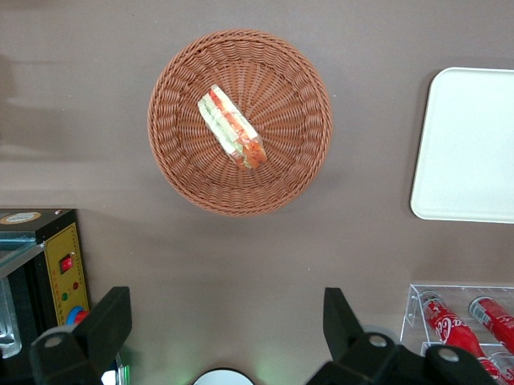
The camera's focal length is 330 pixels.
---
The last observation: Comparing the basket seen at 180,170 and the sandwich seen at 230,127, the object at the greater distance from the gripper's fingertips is the basket.
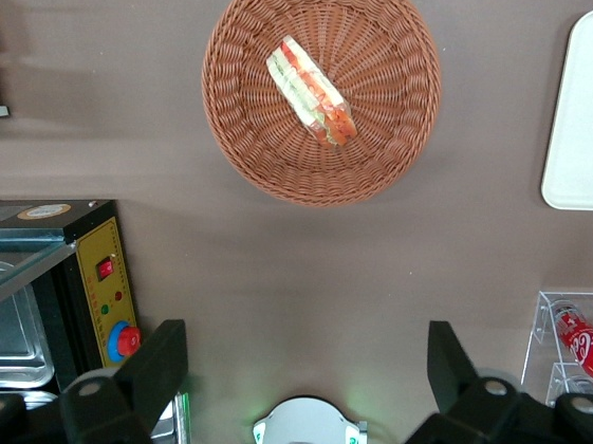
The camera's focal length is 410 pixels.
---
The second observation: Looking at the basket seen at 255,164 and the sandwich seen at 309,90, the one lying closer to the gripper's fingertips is the sandwich.
